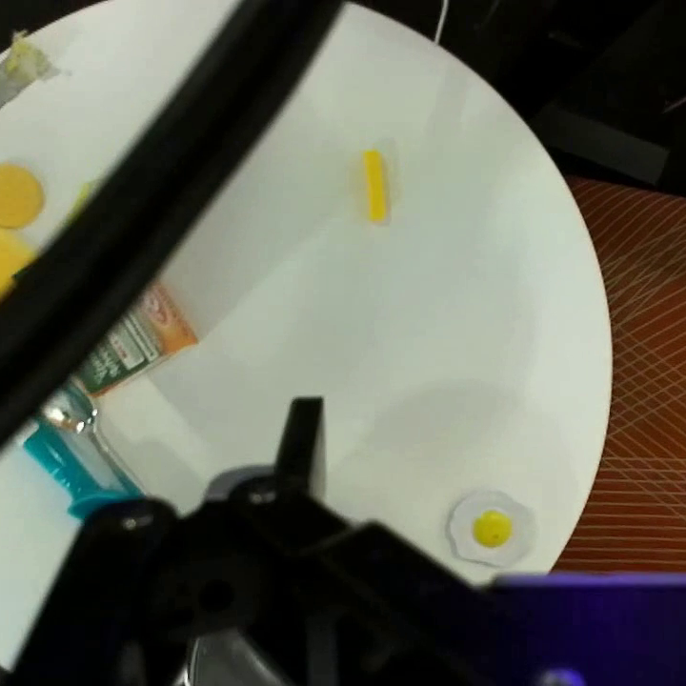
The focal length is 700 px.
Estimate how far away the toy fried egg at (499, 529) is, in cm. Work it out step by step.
Physical size ~ 7.0 cm
Edge pixels: (451, 517), (532, 538)
Apparent size = sqrt((532 - 451)**2 + (538 - 517)**2) = 84 px
Distance from the camera = focal length * physical size / apparent size = 700 * 7.0 / 84 = 58.3 cm
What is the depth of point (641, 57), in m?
1.306
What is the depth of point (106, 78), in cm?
53.3
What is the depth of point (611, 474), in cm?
84.9
